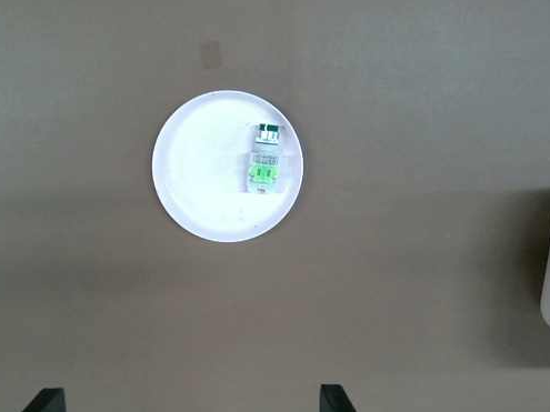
For this image, determine the depth of the pale round plate located at <205, 140>. (in inches) No need to be exact. Leave out the unit.
Answer: 21
Determine whether the pale round plate located at <205, 140> is narrower than 3.2 inches. (yes/no)
Answer: no
